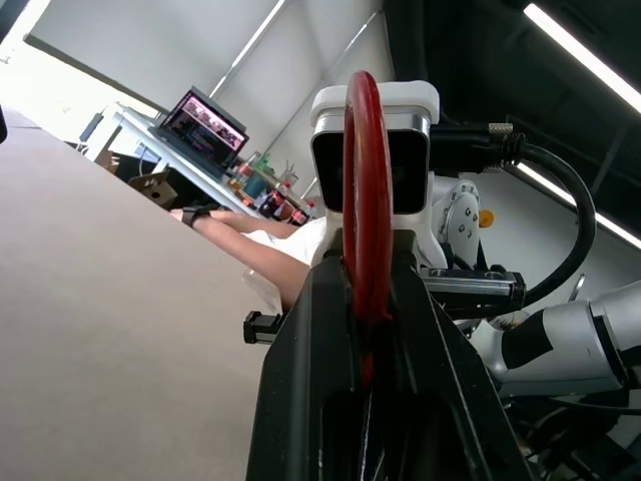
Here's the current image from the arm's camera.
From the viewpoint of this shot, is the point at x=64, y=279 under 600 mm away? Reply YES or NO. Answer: YES
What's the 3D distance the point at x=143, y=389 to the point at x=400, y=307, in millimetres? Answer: 235 mm
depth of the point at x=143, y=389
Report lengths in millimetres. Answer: 248 mm
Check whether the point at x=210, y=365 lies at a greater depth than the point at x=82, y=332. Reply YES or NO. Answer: YES
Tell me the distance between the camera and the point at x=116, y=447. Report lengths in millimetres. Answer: 200 mm
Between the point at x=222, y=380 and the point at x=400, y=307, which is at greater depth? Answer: the point at x=222, y=380
